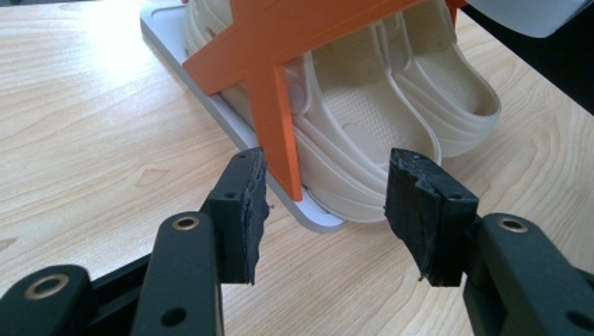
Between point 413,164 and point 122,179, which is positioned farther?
point 122,179

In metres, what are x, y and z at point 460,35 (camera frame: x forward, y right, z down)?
(0.482, 0.260, -0.212)

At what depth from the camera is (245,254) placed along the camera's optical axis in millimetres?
81

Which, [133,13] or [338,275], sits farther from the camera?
[133,13]

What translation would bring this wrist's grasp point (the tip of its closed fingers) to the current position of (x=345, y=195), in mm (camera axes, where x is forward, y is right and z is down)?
(78, 21, 10)

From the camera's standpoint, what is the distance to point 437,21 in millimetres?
280

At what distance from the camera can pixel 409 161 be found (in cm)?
9.3

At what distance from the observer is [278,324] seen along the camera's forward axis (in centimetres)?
17.4

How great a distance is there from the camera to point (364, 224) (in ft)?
0.754

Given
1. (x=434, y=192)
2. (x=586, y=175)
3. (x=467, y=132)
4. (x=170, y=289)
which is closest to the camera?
(x=170, y=289)

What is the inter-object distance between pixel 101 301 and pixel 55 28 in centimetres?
27.2

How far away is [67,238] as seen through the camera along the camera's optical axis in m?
0.165

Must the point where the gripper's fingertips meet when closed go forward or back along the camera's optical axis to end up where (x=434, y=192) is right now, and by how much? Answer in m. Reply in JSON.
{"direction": "back", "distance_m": 0.038}

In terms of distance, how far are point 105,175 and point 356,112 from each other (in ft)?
0.577

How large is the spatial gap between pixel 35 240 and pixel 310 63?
17.9 cm

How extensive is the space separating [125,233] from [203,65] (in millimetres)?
123

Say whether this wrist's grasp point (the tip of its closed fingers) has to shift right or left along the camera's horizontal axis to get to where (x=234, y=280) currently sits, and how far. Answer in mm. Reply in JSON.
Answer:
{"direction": "left", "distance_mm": 27}

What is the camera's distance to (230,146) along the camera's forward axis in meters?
0.230

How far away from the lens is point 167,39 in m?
0.257

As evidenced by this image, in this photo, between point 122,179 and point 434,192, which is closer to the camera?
point 434,192

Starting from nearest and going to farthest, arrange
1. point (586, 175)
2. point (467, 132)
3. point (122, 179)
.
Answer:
point (122, 179), point (467, 132), point (586, 175)

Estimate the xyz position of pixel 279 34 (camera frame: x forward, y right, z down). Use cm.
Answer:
(15.0, -0.9, -6.6)

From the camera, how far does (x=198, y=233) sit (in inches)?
2.76

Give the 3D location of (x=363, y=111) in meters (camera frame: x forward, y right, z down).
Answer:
(0.230, 0.050, -0.043)

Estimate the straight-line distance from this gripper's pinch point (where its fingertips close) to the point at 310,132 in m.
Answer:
0.082

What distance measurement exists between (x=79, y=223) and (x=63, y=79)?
11.6 centimetres

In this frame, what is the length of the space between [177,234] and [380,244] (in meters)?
0.183
